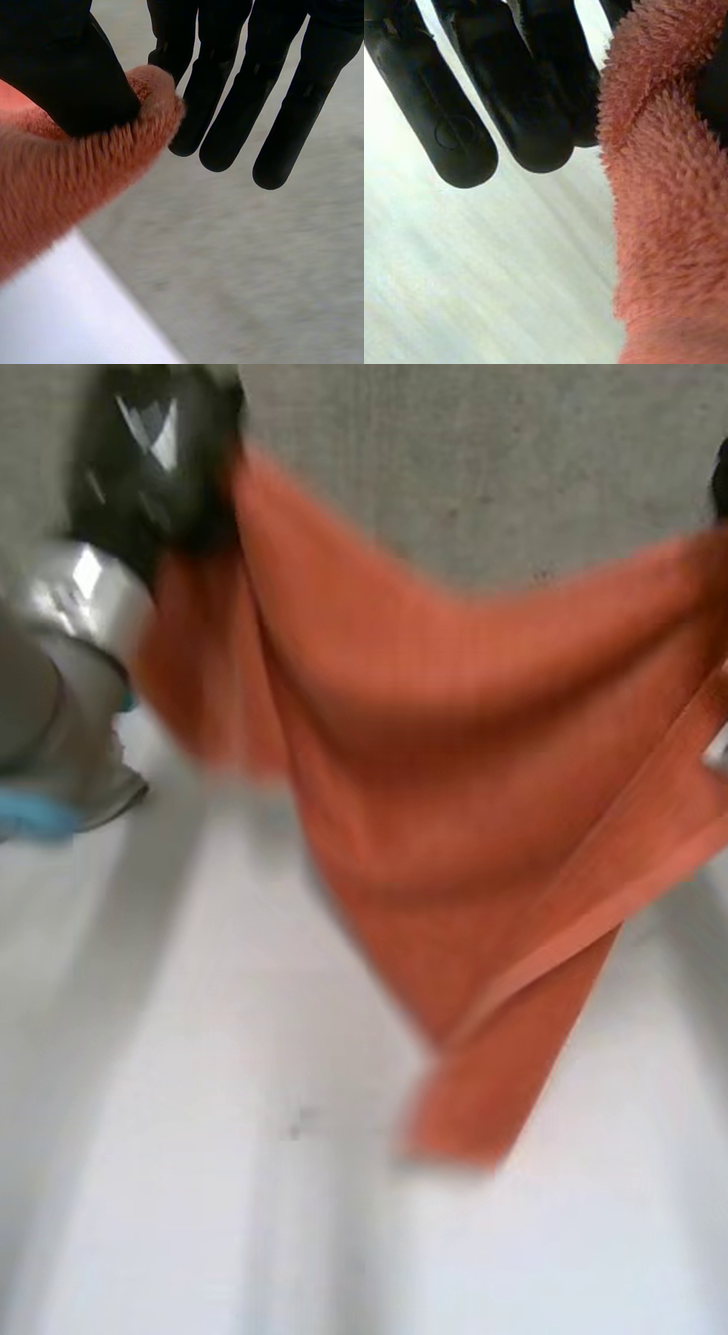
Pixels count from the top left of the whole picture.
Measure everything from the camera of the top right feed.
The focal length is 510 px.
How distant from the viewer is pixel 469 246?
1.696ft

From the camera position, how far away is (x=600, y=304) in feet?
1.629

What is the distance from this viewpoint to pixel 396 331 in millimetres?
480

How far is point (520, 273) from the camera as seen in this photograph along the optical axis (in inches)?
19.95

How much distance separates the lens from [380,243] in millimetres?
515

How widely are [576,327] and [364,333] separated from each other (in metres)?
0.193

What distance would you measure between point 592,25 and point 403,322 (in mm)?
421

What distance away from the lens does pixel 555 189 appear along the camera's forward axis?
1.798ft

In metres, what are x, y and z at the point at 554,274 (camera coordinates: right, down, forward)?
(0.009, 0.092, 0.508)

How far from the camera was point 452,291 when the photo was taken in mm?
497

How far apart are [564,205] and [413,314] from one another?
181mm

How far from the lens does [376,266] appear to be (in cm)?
50.5

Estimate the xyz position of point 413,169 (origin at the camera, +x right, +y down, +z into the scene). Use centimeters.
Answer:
(-13.8, -1.3, 55.1)

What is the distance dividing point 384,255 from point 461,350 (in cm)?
11.9

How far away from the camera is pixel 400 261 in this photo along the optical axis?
1.666 ft

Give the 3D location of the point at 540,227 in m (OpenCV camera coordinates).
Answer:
(-0.005, 0.047, 0.528)
